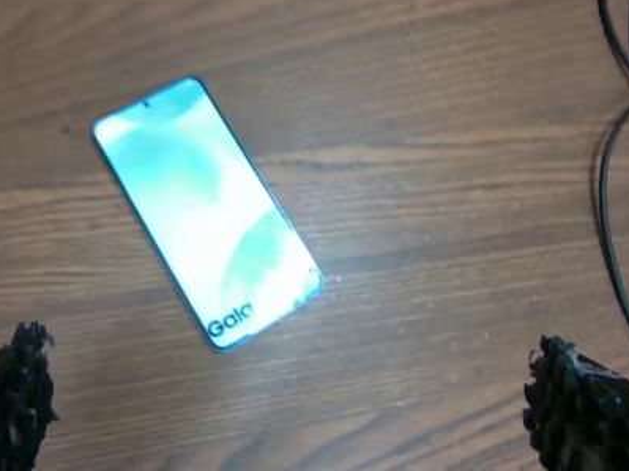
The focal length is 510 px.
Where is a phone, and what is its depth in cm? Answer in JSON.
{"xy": [205, 211], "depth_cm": 30.5}
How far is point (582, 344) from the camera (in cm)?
32.5
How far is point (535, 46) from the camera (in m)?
0.378
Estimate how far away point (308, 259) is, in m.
0.306
